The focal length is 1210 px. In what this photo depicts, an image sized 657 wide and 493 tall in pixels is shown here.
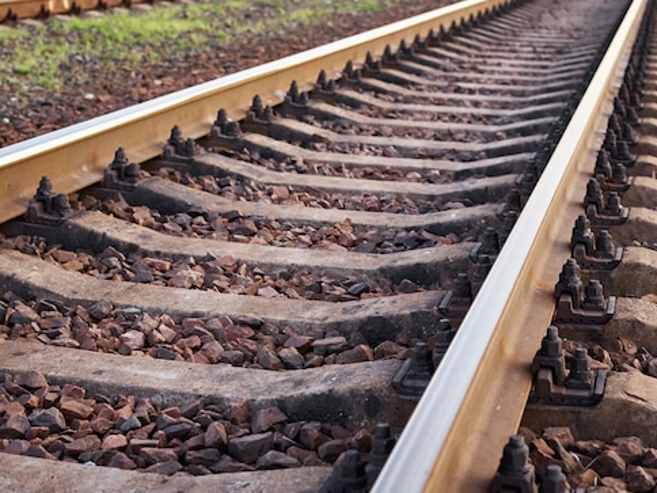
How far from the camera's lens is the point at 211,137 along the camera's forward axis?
5575 millimetres

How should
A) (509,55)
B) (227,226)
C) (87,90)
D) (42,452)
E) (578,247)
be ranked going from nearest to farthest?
(42,452), (578,247), (227,226), (87,90), (509,55)

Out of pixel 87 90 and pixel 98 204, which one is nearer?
pixel 98 204

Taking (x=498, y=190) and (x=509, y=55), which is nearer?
(x=498, y=190)

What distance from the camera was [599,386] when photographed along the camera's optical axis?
2800 millimetres

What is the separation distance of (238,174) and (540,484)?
119 inches

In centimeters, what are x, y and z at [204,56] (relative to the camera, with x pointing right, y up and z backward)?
(-103, 158, -1004)

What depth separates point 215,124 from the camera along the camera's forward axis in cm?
564

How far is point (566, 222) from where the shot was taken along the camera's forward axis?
4010mm

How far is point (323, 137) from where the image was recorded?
6.03m

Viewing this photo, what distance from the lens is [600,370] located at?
9.44 ft

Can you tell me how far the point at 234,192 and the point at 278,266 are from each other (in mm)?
978

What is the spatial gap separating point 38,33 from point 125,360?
7.86 meters

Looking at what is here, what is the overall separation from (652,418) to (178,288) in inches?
62.3

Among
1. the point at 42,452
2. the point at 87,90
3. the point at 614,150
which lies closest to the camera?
the point at 42,452

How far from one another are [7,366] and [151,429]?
0.50 metres

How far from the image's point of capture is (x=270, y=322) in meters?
3.48

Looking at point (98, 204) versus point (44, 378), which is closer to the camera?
point (44, 378)

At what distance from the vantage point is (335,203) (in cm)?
493

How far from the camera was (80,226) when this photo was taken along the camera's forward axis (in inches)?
163

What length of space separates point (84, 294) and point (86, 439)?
0.92 meters

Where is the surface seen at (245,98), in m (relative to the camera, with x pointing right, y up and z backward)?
(-0.43, 0.77, -6.25)

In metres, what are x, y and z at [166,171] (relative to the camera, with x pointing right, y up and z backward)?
(-0.68, 0.31, -5.04)
